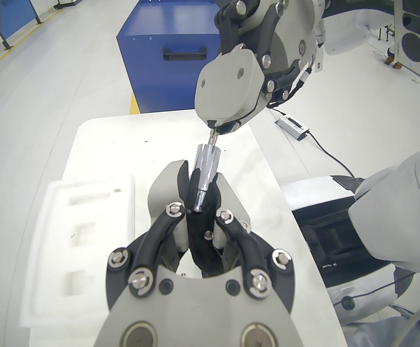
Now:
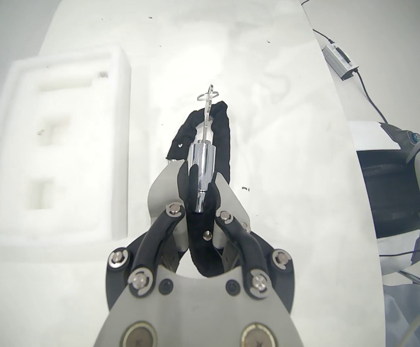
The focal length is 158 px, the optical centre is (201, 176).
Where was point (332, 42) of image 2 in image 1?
[284, 114]
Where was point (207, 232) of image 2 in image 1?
moved
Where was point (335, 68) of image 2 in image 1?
[290, 132]
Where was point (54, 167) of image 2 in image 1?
[84, 261]
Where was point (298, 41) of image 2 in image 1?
[244, 146]
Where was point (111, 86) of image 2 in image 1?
[123, 198]
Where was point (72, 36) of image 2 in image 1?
[91, 156]
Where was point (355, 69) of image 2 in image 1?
[307, 131]
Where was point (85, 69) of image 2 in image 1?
[104, 186]
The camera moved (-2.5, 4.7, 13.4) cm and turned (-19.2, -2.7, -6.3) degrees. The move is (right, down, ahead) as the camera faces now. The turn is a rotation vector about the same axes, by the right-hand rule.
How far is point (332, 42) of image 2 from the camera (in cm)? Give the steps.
Match in image 1: (284, 114)
Lens distortion: too large to triangulate
Estimated depth: about 108.9 cm
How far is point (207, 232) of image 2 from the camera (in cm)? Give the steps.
Match in image 1: it moved, so can't triangulate
Estimated depth: about 10.4 cm
